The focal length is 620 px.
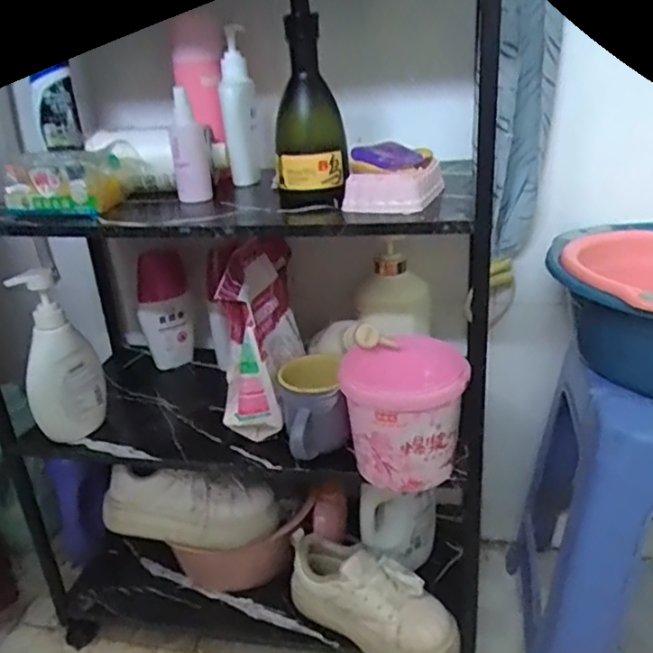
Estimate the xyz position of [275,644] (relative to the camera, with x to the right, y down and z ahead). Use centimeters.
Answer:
(-7.2, 45.0, 88.1)

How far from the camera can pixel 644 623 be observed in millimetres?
868

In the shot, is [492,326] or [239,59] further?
[492,326]

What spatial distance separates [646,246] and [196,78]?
55.7 cm

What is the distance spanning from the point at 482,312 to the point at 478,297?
0.031 meters

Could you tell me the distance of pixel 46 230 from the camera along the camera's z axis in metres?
0.699

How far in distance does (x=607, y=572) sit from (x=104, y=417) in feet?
2.079

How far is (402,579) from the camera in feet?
2.657

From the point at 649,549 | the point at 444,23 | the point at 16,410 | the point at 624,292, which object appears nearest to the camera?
the point at 624,292

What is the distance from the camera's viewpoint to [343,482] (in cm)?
94.5

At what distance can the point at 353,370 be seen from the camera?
66.8 centimetres

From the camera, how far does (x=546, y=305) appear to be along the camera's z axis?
0.897 metres

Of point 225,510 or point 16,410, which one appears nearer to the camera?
point 225,510

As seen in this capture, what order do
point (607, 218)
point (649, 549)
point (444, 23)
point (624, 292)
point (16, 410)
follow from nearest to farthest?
point (624, 292) → point (444, 23) → point (607, 218) → point (649, 549) → point (16, 410)

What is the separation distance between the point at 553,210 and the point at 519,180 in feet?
0.226

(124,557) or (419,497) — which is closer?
(419,497)

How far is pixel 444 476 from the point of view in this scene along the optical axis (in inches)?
26.57

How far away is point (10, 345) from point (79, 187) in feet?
1.129

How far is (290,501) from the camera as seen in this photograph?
36.10 inches

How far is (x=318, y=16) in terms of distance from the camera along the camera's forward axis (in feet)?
2.074

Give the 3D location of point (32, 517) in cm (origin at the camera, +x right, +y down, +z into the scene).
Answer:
(-51.2, 33.3, 108.5)

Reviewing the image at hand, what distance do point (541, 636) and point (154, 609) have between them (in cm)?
54.7

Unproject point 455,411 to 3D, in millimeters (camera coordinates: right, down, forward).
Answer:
(133, 88, 642)
